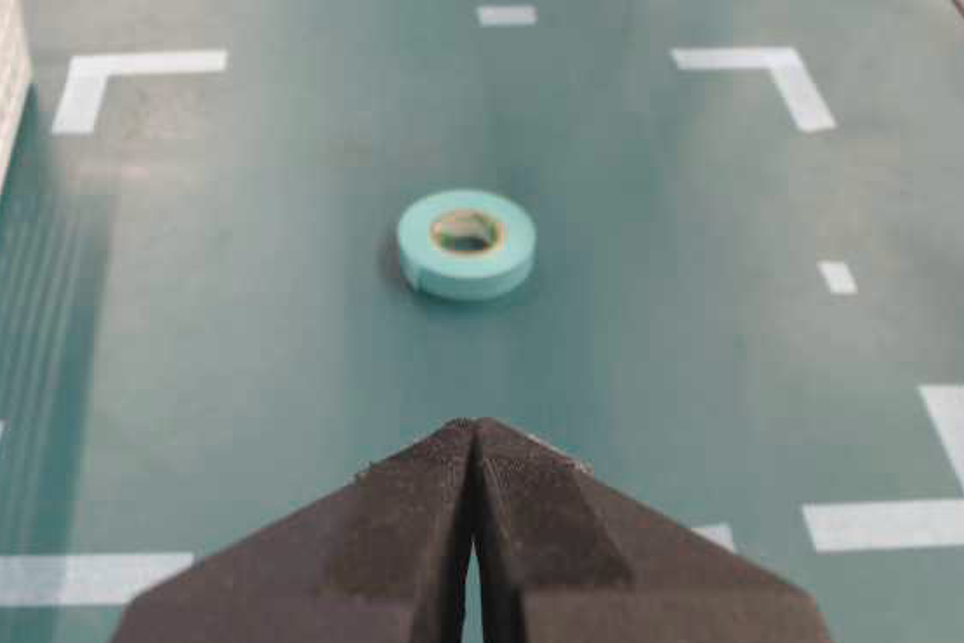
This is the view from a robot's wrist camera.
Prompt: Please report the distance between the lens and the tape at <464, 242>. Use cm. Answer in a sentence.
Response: Measured from the camera, the tape at <464, 242> is 43.7 cm away.

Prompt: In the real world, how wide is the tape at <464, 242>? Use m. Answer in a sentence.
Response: From the image, the width of the tape at <464, 242> is estimated at 0.052 m.

